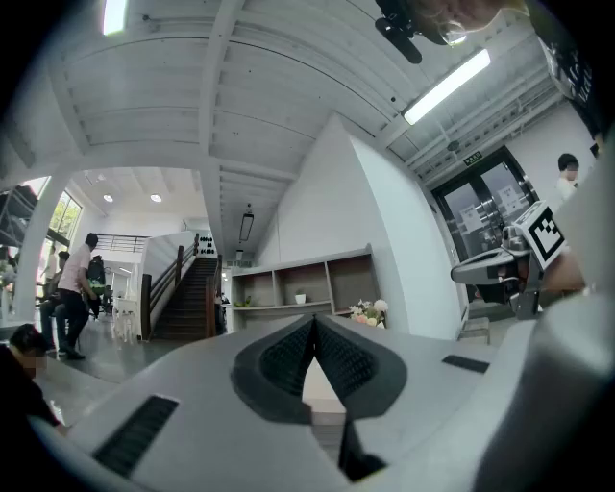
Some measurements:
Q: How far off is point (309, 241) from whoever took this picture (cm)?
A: 158.7
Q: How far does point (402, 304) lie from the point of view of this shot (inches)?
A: 26.3
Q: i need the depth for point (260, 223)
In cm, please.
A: 347.6
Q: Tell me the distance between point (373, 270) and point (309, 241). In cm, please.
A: 92.0
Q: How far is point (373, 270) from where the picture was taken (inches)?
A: 29.7
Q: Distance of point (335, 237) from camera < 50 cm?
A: No.
